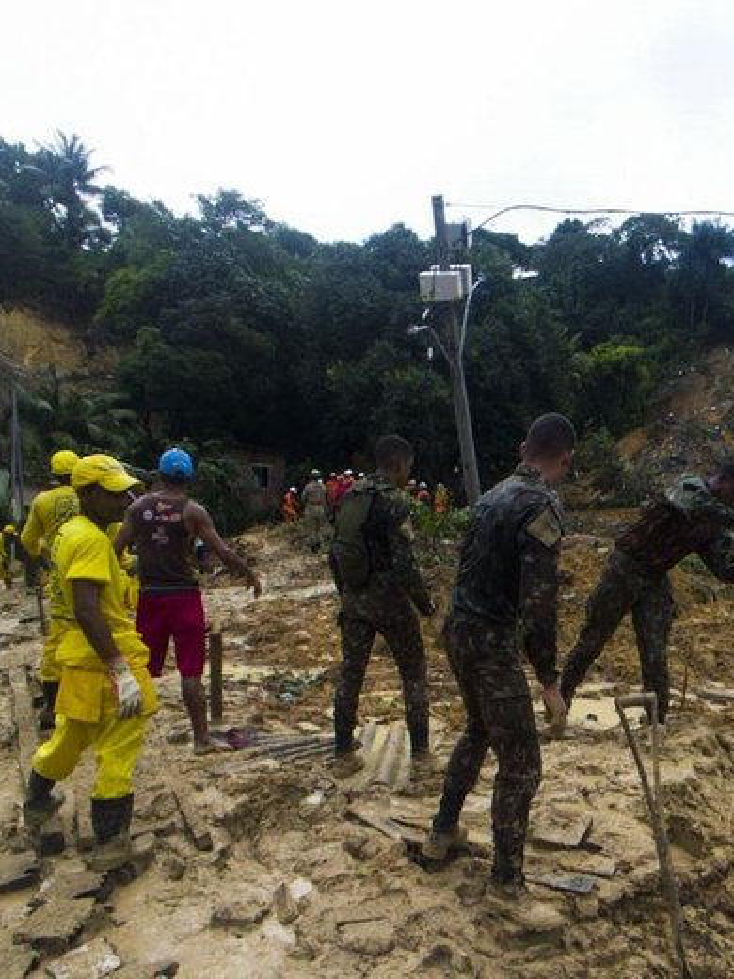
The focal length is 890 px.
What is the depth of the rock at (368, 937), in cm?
310.4
